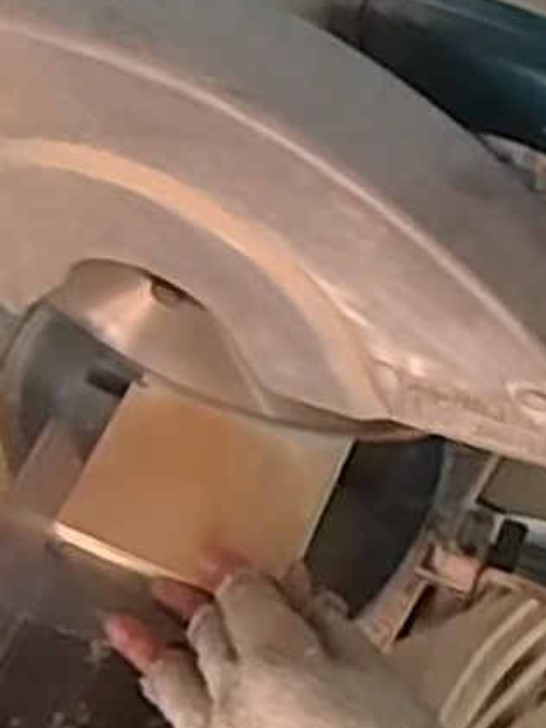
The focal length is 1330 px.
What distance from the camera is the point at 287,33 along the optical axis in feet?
1.29

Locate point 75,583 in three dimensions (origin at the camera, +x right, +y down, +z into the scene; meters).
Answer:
(-0.089, 0.097, 0.616)

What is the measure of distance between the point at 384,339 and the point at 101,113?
12.2 cm

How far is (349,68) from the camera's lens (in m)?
0.40

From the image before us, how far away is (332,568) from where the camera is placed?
61.6 cm

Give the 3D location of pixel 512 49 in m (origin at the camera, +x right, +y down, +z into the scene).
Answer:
(0.082, -0.107, 0.448)

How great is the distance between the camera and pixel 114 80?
0.40 meters

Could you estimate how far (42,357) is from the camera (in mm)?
648

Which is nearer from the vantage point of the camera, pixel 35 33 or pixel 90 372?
pixel 35 33

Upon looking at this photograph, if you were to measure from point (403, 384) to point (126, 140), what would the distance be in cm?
13.4

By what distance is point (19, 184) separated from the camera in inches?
18.31

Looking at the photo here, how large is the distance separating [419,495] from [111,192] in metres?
0.25

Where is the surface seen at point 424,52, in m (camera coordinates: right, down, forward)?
(0.053, -0.107, 0.454)

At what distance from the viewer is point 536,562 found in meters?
0.62

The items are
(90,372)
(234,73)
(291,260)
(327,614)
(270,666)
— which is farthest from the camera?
(90,372)

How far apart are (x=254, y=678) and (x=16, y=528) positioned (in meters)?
0.15

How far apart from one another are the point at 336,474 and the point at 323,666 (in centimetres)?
10.9

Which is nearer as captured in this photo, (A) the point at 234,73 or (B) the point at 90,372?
(A) the point at 234,73

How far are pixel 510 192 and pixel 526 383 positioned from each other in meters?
0.06

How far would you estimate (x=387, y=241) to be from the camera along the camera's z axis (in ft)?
1.32

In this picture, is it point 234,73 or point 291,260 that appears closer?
point 234,73

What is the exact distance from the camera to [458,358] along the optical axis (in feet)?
1.46

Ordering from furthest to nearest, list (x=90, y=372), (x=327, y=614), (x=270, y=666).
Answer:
(x=90, y=372) → (x=327, y=614) → (x=270, y=666)
